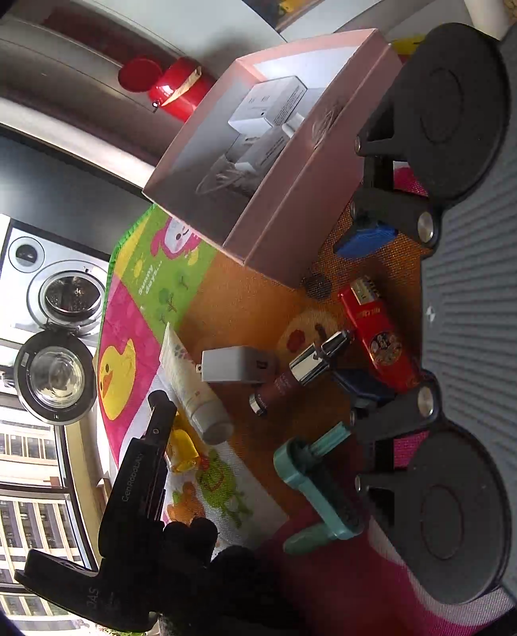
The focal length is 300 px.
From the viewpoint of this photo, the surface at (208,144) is 12 in away.
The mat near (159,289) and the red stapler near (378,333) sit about 11 in from each other.
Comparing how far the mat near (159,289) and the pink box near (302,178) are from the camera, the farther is the mat.
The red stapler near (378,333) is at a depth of 6 in.
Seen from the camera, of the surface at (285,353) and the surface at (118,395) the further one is the surface at (118,395).
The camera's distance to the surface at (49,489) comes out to 50 in.
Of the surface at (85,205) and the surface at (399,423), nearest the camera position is the surface at (399,423).
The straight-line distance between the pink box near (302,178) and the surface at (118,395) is 13 in.
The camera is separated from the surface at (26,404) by 42 in.
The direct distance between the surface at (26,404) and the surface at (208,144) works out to 60 in.
